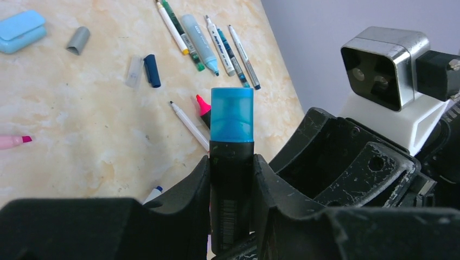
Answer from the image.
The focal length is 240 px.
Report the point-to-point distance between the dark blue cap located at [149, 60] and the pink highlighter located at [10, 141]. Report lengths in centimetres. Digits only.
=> 16
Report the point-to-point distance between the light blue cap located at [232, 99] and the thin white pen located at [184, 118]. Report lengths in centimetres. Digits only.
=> 18
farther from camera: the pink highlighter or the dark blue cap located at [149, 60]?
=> dark blue cap
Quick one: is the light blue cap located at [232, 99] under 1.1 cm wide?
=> no
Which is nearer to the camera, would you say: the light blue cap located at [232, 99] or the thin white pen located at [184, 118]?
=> light blue cap
